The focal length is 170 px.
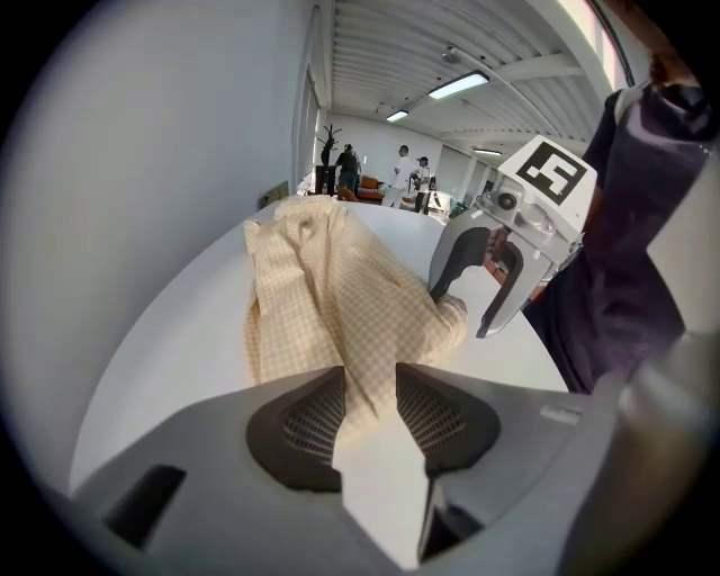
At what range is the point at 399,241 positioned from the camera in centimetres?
36.8

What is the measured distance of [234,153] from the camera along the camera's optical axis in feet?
1.338

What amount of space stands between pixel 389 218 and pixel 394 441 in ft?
1.670

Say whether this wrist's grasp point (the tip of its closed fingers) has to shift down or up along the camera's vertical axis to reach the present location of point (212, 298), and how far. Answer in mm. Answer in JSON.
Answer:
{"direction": "up", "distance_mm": 37}

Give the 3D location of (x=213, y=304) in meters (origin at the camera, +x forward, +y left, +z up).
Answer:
(0.167, 0.187, -0.023)

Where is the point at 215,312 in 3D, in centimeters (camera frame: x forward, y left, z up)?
(15.9, 17.5, -3.1)

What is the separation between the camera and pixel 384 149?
13.249ft

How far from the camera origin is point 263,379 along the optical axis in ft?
0.397

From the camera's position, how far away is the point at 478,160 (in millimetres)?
4063

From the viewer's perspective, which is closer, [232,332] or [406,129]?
[232,332]

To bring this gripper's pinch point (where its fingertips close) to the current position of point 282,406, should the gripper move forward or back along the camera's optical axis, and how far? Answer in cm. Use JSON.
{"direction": "back", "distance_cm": 5.3}

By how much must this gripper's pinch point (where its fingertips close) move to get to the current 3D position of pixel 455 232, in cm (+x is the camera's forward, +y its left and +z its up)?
(4.9, -8.4, 10.9)

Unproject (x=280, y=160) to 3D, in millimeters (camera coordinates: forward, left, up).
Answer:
(939, 582, 866)

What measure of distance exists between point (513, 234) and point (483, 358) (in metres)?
0.139

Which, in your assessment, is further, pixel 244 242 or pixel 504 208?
pixel 244 242

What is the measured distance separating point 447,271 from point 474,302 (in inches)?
5.41

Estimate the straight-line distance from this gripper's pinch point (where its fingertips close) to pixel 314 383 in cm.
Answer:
4.5

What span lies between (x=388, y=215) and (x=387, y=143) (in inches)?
202.85

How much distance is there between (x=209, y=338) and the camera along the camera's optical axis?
135 millimetres

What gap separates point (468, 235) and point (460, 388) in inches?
5.66

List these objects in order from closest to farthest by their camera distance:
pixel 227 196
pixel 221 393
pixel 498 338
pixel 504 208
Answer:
pixel 221 393 → pixel 504 208 → pixel 498 338 → pixel 227 196

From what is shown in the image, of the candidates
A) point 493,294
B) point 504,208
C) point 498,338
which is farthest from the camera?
point 493,294

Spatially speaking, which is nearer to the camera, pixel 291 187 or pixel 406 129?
pixel 291 187

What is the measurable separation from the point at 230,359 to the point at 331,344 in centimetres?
9.8

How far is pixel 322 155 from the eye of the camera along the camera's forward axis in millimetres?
2379

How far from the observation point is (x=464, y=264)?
0.163 m

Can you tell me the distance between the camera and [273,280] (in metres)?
0.175
